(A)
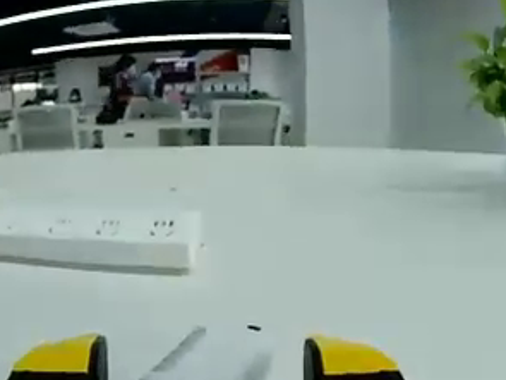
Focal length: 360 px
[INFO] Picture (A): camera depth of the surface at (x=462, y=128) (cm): 256
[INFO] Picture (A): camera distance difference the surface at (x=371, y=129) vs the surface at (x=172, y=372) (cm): 286
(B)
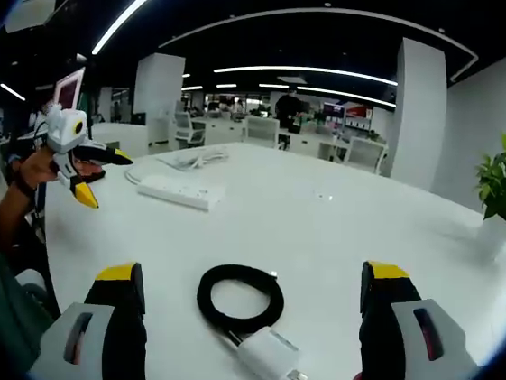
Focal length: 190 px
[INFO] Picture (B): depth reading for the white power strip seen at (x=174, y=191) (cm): 43
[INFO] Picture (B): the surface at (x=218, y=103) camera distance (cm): 491
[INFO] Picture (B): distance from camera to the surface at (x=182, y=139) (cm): 328
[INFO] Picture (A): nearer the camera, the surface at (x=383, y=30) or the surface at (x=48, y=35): surface at (x=383, y=30)
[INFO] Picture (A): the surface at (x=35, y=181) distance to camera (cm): 58
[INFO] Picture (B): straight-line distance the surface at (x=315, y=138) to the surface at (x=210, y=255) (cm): 243
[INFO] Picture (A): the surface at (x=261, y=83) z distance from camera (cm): 533
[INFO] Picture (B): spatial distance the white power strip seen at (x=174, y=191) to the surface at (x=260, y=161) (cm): 48
